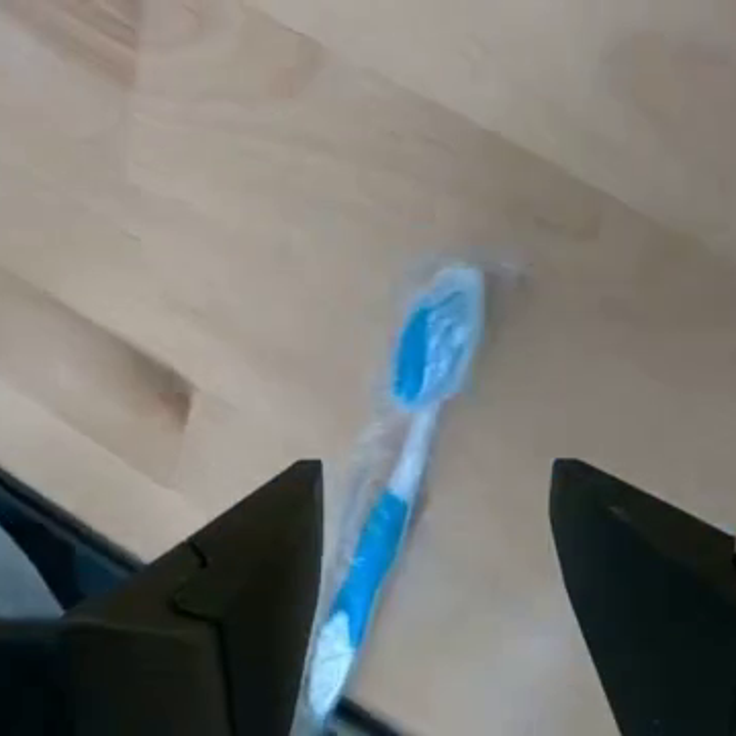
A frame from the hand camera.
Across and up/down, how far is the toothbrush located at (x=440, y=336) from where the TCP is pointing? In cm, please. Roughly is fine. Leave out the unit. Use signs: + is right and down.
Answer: 0, -1
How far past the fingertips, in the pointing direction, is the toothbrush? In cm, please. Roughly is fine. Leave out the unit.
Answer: 5
